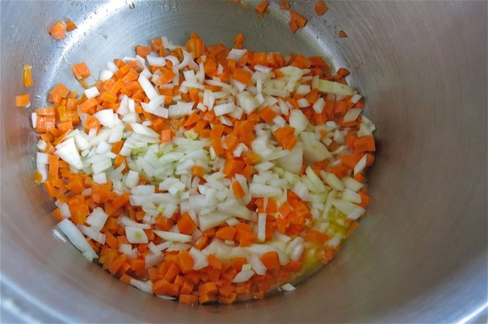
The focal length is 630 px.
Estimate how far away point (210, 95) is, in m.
0.41
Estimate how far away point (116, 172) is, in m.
0.40
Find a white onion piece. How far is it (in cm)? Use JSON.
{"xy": [77, 238], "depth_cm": 37.1}
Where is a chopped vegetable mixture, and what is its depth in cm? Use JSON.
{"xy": [206, 167], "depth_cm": 39.7}
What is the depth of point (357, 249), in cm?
37.9
